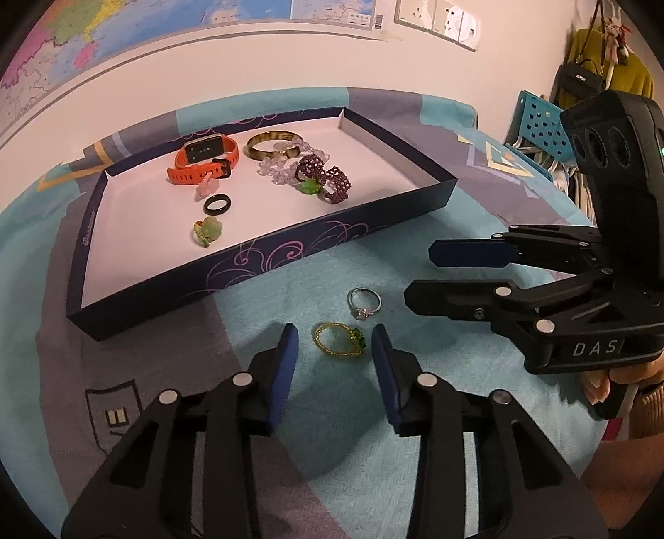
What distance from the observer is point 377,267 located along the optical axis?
0.533 ft

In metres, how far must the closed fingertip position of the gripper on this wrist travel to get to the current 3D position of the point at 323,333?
0.005

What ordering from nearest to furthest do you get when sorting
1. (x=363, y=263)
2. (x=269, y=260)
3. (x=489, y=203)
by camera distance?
(x=269, y=260) → (x=363, y=263) → (x=489, y=203)

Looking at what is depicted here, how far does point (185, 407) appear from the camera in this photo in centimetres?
6.3

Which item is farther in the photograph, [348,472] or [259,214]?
[259,214]

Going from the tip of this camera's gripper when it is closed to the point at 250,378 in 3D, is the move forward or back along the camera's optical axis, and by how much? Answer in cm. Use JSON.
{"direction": "back", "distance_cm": 5.5}

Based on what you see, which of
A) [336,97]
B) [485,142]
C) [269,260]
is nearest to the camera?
[269,260]

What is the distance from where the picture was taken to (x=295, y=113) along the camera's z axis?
0.843 ft

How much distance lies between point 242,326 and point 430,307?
0.097 metres

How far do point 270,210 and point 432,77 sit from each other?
463mm

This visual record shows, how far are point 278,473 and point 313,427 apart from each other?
0.095 feet

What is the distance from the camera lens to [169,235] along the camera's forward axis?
0.159m

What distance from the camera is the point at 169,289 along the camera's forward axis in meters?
0.114

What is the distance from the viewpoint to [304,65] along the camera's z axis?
0.920ft

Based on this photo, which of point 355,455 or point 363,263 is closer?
point 355,455

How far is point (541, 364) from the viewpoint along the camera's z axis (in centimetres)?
6.0

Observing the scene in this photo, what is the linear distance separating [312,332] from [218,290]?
0.197 ft

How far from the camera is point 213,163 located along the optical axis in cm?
19.2

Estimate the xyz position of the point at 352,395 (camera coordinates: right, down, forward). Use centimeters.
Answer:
(0.9, 6.1, 11.1)

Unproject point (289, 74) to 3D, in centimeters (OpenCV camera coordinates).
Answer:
(-6.3, -27.6, 28.2)

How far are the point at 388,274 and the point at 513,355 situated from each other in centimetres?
10.2

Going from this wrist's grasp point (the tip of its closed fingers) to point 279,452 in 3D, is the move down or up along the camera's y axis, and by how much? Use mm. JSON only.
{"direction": "down", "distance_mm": 48}

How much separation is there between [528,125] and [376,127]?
738 mm

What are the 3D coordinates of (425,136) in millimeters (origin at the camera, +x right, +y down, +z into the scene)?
(136, -195, 326)

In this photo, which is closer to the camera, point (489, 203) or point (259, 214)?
point (259, 214)

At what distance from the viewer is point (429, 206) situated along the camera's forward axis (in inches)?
7.79

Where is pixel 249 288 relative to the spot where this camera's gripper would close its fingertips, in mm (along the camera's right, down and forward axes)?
(-49, -23, 12)
